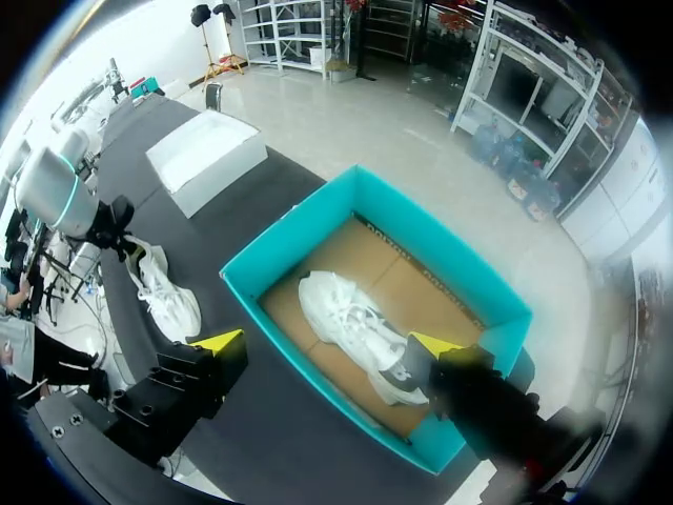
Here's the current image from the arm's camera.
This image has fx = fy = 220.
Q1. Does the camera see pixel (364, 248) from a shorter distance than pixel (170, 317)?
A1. no

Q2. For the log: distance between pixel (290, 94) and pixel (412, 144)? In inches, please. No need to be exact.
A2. 70 in

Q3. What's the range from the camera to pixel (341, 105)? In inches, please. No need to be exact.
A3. 85 in

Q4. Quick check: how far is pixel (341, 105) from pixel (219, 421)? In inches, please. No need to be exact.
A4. 110 in

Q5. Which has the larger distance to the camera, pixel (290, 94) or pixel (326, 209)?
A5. pixel (290, 94)

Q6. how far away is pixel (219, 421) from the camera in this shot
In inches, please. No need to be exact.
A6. 12 in

